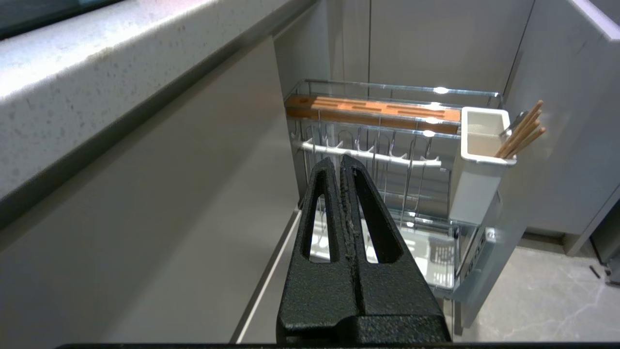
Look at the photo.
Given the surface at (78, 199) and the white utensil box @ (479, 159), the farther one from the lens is the white utensil box @ (479, 159).
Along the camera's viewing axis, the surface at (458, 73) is 0.722 meters out.
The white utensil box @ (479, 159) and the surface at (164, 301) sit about 0.462 meters from each other.
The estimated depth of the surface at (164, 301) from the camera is 0.307 meters.
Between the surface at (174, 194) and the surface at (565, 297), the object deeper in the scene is the surface at (565, 297).
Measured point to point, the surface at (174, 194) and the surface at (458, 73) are 0.689 meters apart.
